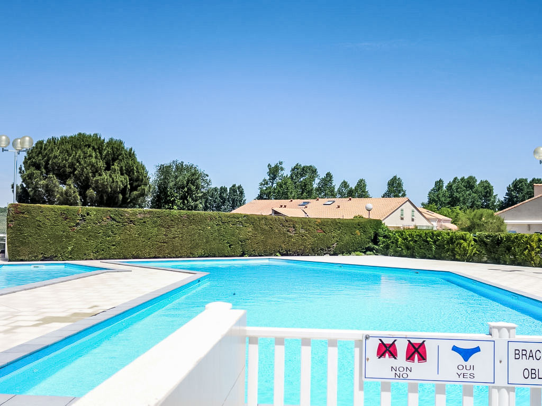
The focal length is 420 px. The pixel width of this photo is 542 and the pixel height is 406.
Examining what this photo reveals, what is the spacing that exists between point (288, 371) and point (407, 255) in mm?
19792

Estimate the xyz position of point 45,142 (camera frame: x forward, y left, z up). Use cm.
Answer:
(3167, 1689, 455)

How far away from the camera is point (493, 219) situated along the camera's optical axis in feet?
90.0

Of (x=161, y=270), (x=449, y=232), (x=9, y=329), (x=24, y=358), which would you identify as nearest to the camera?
(x=24, y=358)

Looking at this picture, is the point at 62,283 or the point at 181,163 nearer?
the point at 62,283

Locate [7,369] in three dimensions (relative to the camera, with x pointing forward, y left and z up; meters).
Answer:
(4.48, 2.80, -1.77)

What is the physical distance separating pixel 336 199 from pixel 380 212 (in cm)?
750

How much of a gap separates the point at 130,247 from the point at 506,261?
58.3ft

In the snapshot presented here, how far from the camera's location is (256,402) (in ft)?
9.01

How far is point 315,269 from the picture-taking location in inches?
760

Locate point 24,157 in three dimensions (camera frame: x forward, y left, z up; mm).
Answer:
(31422, 18374, 3368)

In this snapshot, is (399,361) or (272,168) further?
(272,168)

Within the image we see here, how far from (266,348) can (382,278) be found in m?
10.7

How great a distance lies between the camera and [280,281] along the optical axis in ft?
48.2

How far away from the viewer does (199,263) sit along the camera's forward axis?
20422 mm

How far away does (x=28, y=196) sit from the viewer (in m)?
31.3

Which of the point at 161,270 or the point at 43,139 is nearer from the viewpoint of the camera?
the point at 161,270

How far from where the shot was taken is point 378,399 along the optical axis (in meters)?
4.87

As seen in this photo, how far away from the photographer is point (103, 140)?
1319 inches

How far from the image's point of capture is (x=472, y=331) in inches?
318

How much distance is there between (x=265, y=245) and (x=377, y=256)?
6790mm

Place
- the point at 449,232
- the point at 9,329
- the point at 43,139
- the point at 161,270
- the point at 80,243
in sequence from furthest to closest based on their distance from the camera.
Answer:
the point at 43,139
the point at 449,232
the point at 80,243
the point at 161,270
the point at 9,329

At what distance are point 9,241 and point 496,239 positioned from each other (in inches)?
852
